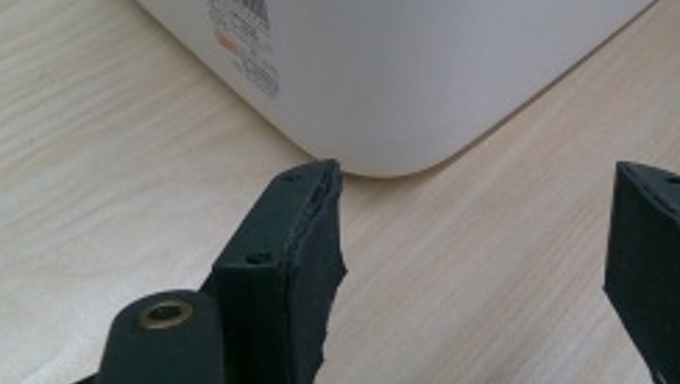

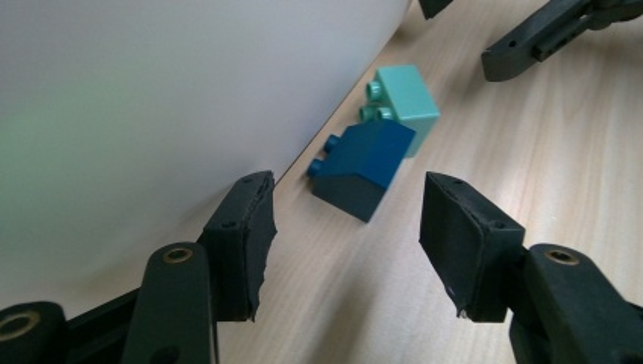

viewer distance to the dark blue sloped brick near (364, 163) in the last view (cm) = 12.3
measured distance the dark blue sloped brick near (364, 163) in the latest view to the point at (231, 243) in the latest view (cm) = 6.5
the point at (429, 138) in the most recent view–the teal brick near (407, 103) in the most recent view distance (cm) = 4.0
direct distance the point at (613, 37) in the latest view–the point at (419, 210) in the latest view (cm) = 22.4
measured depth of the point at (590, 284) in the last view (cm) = 5.6
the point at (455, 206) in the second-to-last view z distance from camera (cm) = 17.7
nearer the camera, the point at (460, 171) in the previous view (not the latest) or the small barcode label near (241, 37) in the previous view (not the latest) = small barcode label near (241, 37) in the previous view (not the latest)
